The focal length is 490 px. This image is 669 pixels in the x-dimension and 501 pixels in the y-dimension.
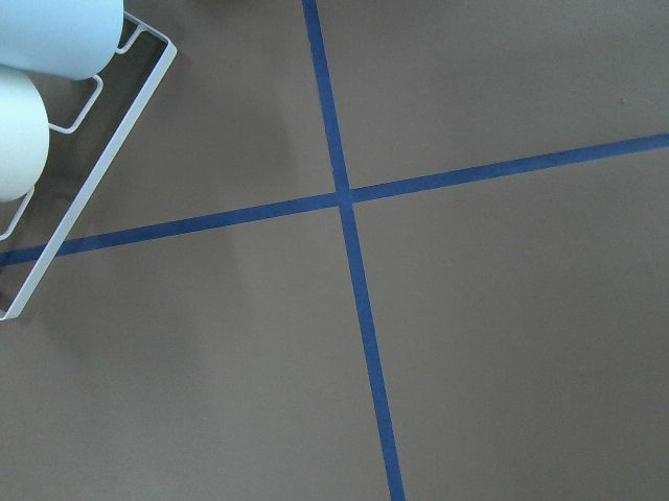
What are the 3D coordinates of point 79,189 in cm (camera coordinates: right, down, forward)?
(-18.0, -4.5, 34.2)

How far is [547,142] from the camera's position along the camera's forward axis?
0.342 metres

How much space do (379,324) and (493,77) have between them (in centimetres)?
19.1

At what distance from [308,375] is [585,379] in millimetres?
194

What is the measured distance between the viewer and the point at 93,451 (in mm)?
343

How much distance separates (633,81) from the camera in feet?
1.120

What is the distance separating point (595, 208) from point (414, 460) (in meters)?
0.218

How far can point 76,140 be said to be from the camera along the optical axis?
0.343m

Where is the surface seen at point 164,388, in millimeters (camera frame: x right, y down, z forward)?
(-120, 96, 343)

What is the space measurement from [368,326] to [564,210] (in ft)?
0.525

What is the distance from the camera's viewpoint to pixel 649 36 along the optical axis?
0.342 meters

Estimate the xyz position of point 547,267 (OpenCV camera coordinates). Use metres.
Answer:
(0.149, 0.010, 0.340)

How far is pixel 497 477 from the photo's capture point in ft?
1.112

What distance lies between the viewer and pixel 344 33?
34.4cm

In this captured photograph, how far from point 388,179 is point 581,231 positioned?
0.140m

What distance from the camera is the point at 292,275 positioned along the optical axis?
1.124 feet

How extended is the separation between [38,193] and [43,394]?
142 millimetres

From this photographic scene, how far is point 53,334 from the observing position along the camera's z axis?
34.4 cm
